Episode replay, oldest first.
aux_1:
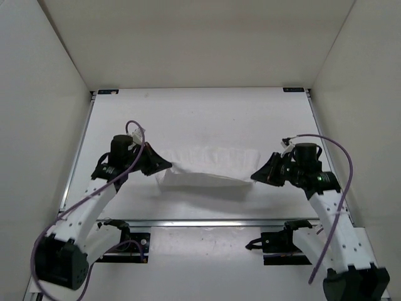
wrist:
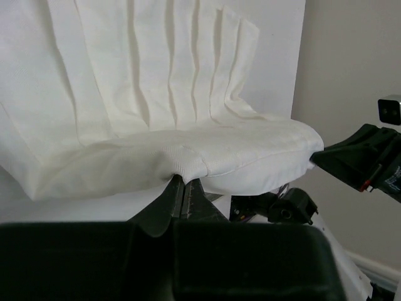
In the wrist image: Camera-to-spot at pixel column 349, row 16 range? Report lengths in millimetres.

627 mm

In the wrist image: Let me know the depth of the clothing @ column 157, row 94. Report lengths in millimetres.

308 mm

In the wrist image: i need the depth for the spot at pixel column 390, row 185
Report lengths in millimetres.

372 mm

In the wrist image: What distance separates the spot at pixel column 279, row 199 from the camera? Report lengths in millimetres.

542 mm

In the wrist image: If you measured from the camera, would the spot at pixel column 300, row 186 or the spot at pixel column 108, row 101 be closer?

the spot at pixel column 108, row 101

